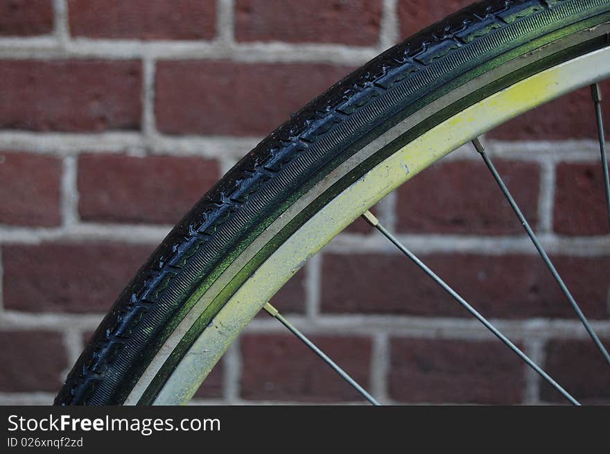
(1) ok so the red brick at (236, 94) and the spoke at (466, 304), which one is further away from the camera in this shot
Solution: The red brick, it's more distant.
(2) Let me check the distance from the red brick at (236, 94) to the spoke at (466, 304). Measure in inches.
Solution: Looks like 8.9 inches.
